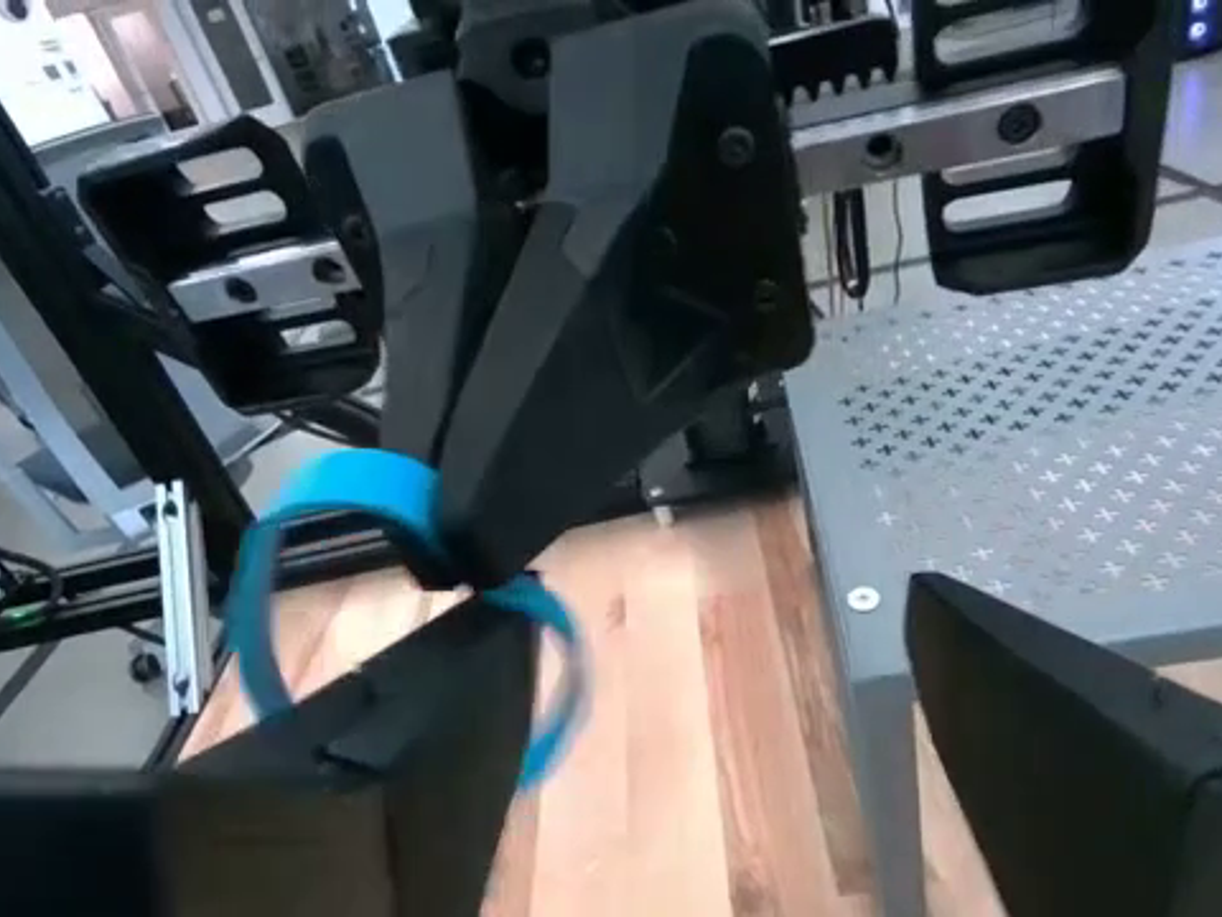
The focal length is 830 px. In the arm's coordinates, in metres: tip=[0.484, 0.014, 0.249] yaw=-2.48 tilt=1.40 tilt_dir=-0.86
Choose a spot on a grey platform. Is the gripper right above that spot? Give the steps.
Grey platform: pixel (1146, 447)
Where the gripper would land: below the picture
Error right in the picture ≈ 0.136 m
Error up in the picture ≈ 0.155 m
Picture right, in the arm's axes = (cos(yaw), sin(yaw)) = (cos(-2.48), sin(-2.48)) = (-0.789, -0.614)
Picture up, in the arm's axes = (-sin(yaw), cos(yaw)) = (0.614, -0.789)
Move = error right × picture right + error up × picture up = 0.136 × (-0.789, -0.614) + 0.155 × (0.614, -0.789) = (-0.012, -0.206) m
New position = tip + move = (0.484, 0.014) + (-0.012, -0.206) = (0.472, -0.192) m
Distance to move = √((-0.012)² + (-0.206)²) = 0.206 m
Lined up (within 0.02 m)? 0.206 ≥ 0.02, so no
